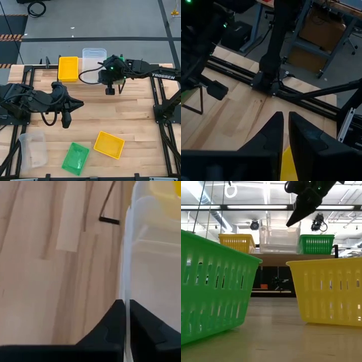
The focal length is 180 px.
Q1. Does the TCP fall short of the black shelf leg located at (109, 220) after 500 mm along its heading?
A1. no

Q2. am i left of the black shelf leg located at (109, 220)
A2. no

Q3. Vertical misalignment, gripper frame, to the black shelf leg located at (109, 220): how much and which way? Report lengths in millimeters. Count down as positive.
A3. -27

